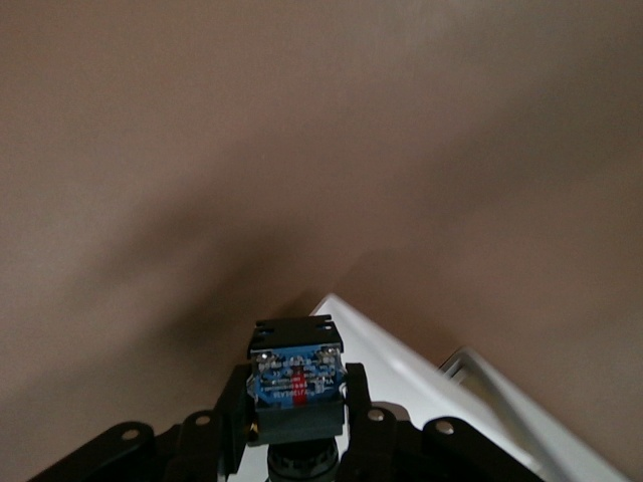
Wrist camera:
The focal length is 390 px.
- How much farther than the point at (124, 447) is the point at (455, 170) from the camera?
- 249 mm
- So how far away from us is the point at (175, 112) in this picture?
- 324 mm
- Estimate the distance from the camera to the point at (130, 279).
- 360 mm
- Depth of the point at (349, 333) from the viewer?
- 296 mm
